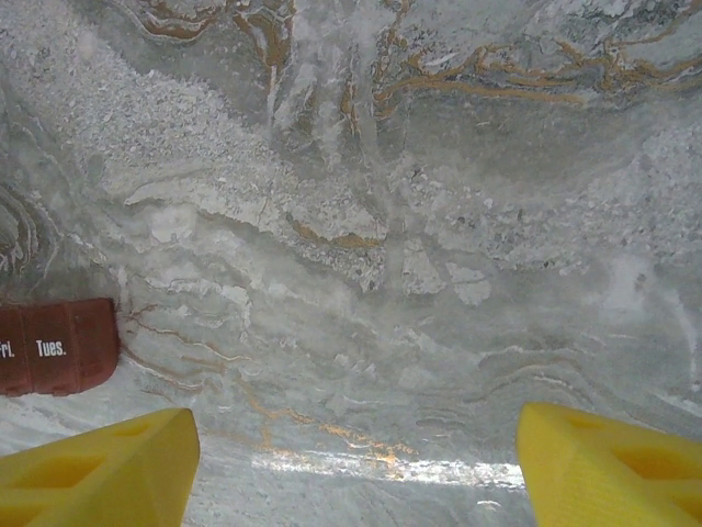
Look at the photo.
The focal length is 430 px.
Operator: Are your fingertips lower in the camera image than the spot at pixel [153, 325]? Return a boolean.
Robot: True
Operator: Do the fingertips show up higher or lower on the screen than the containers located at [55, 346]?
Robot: Lower
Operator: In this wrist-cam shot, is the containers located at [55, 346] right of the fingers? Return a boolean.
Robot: False
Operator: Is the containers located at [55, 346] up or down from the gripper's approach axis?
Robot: down
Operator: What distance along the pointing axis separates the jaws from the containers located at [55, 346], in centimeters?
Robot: 7.7
